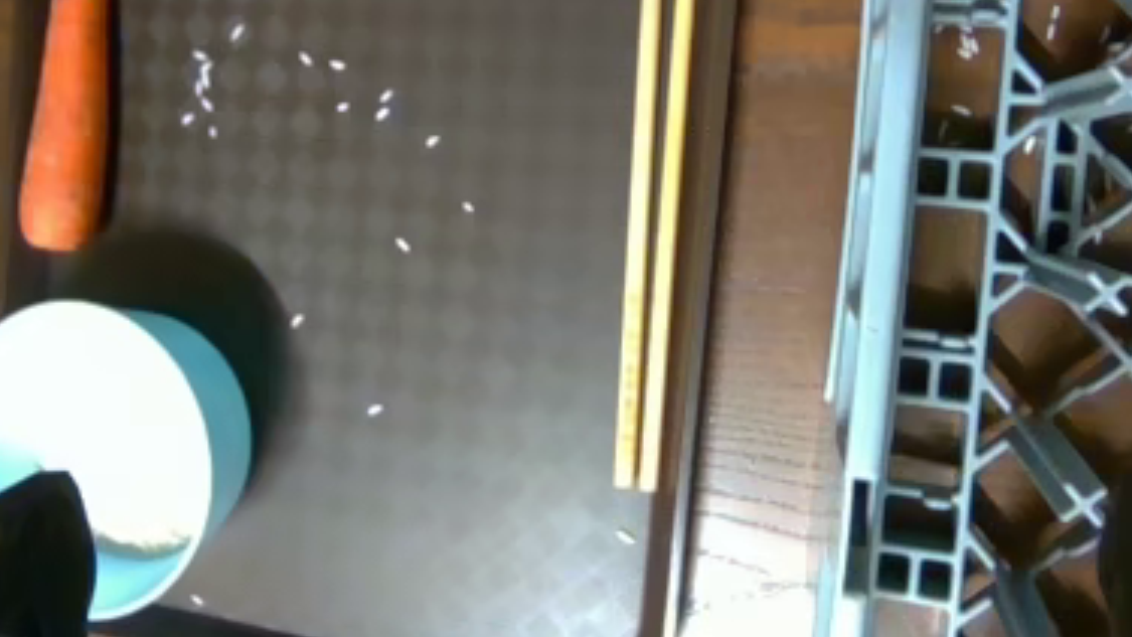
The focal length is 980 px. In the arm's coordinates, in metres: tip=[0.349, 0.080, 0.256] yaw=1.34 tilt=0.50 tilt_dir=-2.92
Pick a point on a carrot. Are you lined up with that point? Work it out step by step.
Carrot: at (58, 212)
Going straight down, the gripper lands at: (775, 303)
Offset right in the picture ≈ -0.282 m
Offset up in the picture ≈ 0.030 m
Picture right, in the arm's axes = (cos(yaw), sin(yaw)) = (cos(1.34), sin(1.34)) = (0.229, 0.973)
Picture up, in the arm's axes = (-sin(yaw), cos(yaw)) = (-0.973, 0.229)
Move = offset right × picture right + offset up × picture up = -0.282 × (0.229, 0.973) + 0.030 × (-0.973, 0.229) = (-0.094, -0.268) m
New position = tip + move = (0.349, 0.080) + (-0.094, -0.268) = (0.255, -0.188) m
Distance to move = √((-0.094)² + (-0.268)²) = 0.284 m
Lined up (within 0.02 m)? 0.284 ≥ 0.02, so no
